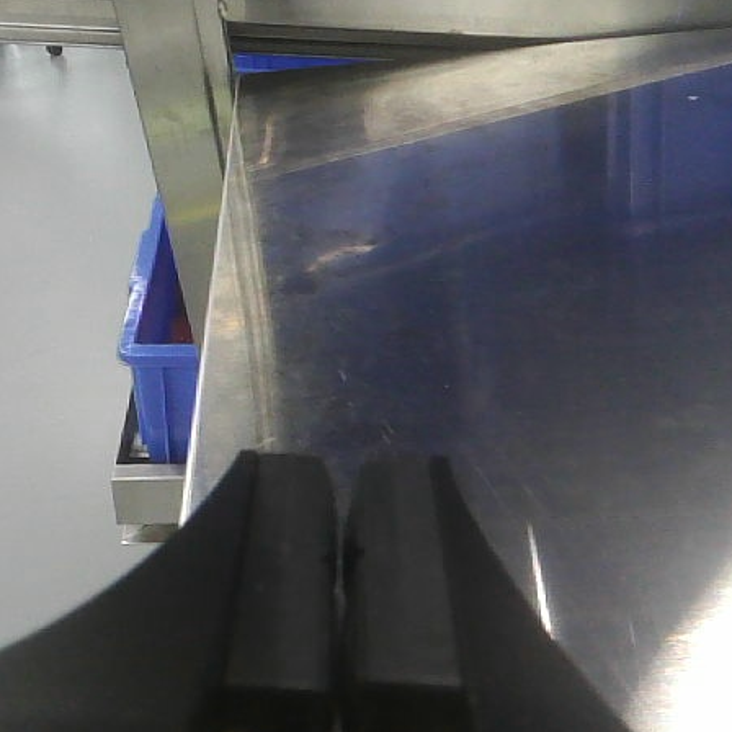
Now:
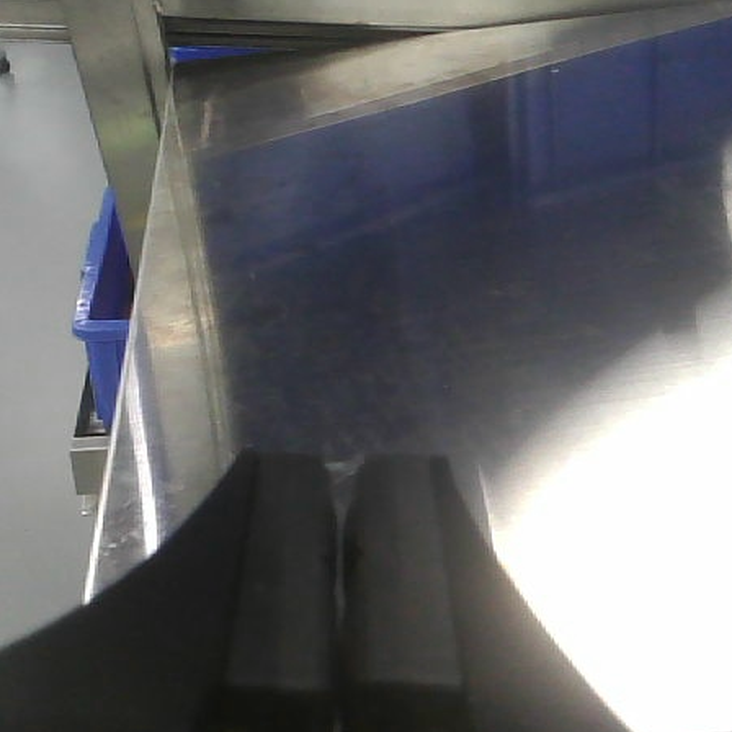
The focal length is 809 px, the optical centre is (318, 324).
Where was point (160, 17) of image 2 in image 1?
[225, 22]
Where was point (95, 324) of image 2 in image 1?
[142, 348]
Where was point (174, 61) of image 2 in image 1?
[238, 73]
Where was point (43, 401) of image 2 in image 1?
[84, 405]
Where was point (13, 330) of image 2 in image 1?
[57, 328]
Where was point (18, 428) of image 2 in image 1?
[58, 433]
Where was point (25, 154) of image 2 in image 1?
[75, 141]
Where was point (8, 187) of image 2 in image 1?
[57, 175]
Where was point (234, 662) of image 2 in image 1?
on the gripper
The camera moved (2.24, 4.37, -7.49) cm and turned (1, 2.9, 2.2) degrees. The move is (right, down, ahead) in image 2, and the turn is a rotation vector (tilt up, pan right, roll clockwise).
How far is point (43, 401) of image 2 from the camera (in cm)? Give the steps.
Same point in image 1: (84, 405)
Lens distortion: small
Corrected for the turn = (84, 405) rotated by (-1, -2.9, -2.2) degrees = (42, 431)
Shift in y = 431 - 401 = 30 px
Pixels from centre = 431 - 324 = 107 px
Depth = (focal length * move down - pixels from centre * move ahead) / shift = (809 * 4.37 - 107 * (-7.49)) / 30 = (3535.33 - (-801.43)) / 30 = 4336.76 / 30 = 144.6 cm
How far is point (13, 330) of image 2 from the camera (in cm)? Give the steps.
Same point in image 1: (57, 328)
Lens distortion: small
Corrected for the turn = (57, 328) rotated by (-1, -2.9, -2.2) degrees = (12, 353)
Shift in y = 353 - 330 = 23 px
Pixels from centre = 353 - 324 = 29 px
Depth = (focal length * move down - pixels from centre * move ahead) / shift = (809 * 4.37 - 29 * (-7.49)) / 23 = (3535.33 - (-217.21)) / 23 = 3752.54 / 23 = 163.2 cm
